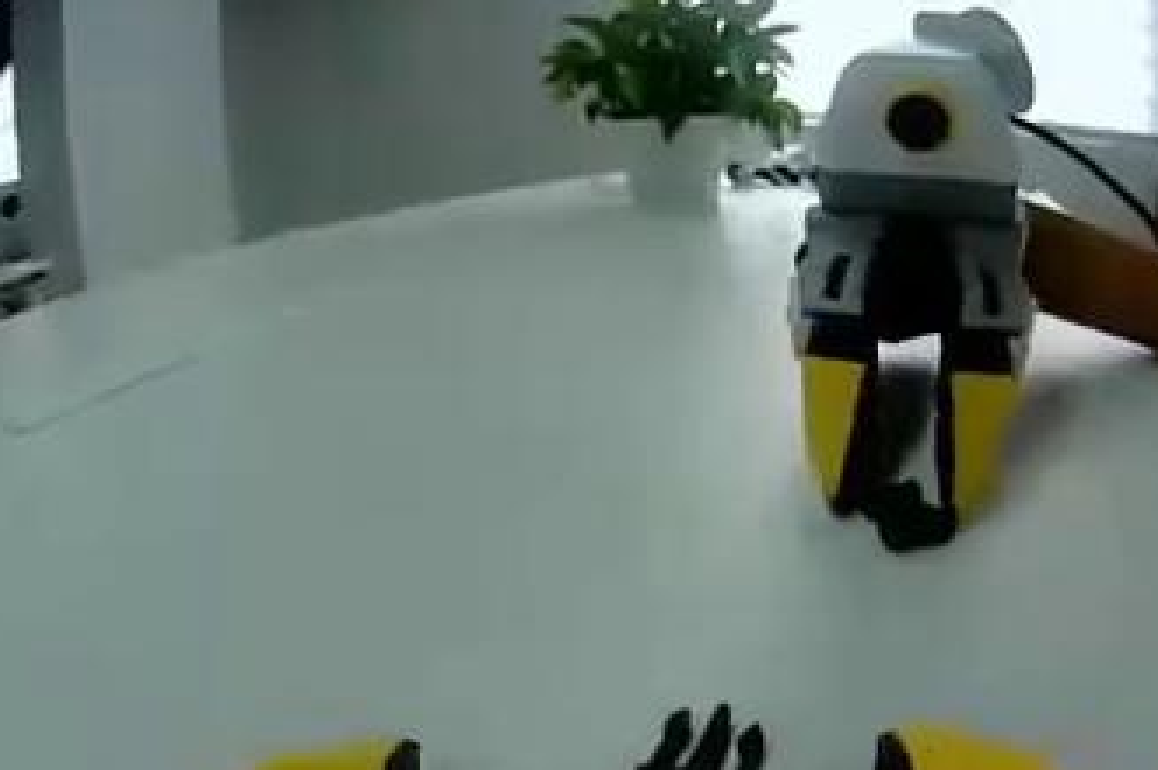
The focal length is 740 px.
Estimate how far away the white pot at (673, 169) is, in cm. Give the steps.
Physical size ≈ 13.3 cm
Edge pixels: (624, 164), (722, 164)
Size in pixels = 722 - 624 = 98 px
Depth = focal length * physical size / size in pixels = 740 * 13.3 / 98 = 100.4 cm
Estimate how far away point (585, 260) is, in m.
0.61
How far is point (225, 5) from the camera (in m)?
2.82
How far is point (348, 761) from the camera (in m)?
0.09
